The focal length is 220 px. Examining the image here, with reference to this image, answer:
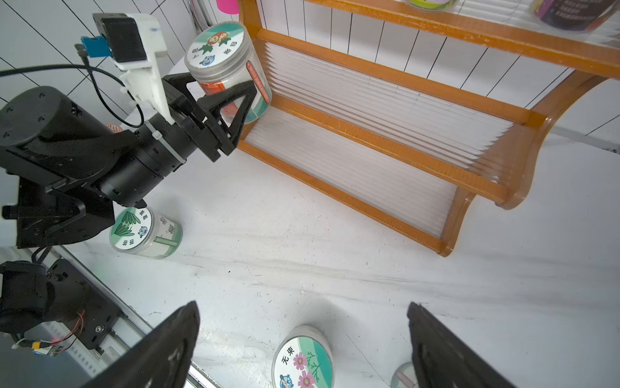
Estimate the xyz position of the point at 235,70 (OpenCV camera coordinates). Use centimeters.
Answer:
(-8.2, -14.4, 27.2)

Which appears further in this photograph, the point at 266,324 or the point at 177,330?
the point at 266,324

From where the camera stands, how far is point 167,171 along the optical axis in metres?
0.260

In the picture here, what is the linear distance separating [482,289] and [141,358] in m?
0.482

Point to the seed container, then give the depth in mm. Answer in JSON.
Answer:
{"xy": [220, 47], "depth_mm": 273}

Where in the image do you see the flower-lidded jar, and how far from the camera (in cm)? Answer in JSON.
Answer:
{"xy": [304, 362], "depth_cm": 28.4}

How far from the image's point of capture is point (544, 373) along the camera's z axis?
0.324m

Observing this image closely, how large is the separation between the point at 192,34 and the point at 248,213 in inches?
26.51

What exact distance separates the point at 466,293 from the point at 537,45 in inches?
13.37

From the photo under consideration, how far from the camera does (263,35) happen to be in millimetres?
422

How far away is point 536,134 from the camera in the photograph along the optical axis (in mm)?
282

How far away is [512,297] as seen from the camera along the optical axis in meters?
0.361

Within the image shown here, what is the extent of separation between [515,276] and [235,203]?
1.757 ft

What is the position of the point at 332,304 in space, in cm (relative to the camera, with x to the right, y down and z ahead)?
(5.6, 18.2, 38.4)

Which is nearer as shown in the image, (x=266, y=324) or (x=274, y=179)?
(x=266, y=324)

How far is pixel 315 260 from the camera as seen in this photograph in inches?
16.34

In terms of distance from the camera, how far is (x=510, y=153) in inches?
11.69

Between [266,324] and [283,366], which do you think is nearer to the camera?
[283,366]

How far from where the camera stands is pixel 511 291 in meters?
0.364
